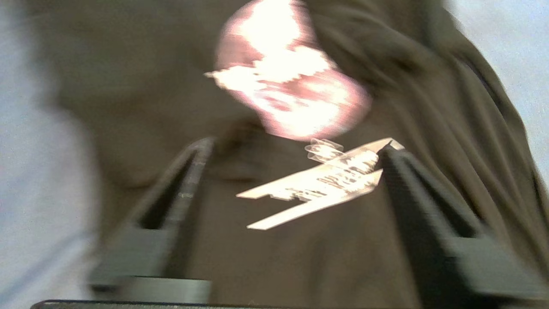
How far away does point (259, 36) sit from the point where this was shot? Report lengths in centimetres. Roughly 25.4 centimetres from the viewpoint.
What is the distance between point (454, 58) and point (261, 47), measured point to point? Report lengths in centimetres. That's roughly 20.7 centimetres.
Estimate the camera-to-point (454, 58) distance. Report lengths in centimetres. 29.3 centimetres.
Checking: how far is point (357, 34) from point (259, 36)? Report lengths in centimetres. approx 9.6 centimetres
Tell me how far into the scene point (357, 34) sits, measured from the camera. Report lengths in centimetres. About 26.9 centimetres.
